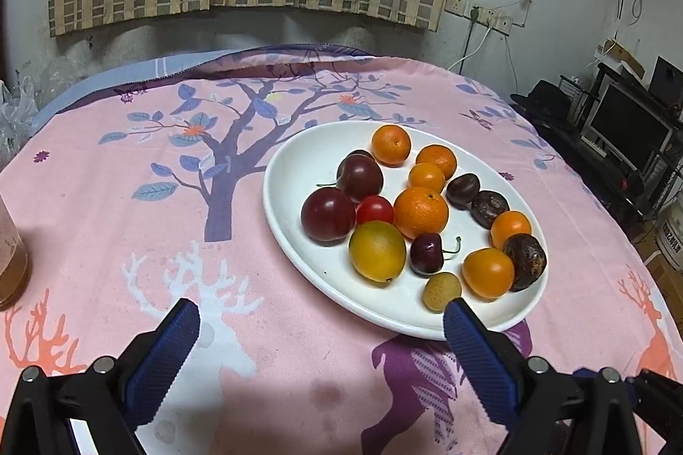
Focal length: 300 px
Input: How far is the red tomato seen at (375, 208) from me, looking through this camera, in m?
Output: 0.219 meters.
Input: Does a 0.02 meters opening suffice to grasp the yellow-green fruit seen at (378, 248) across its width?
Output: No.
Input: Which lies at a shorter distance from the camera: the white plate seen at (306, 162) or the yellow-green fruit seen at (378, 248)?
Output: The yellow-green fruit.
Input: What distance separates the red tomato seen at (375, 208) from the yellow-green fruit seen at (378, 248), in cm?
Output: 4.2 centimeters.
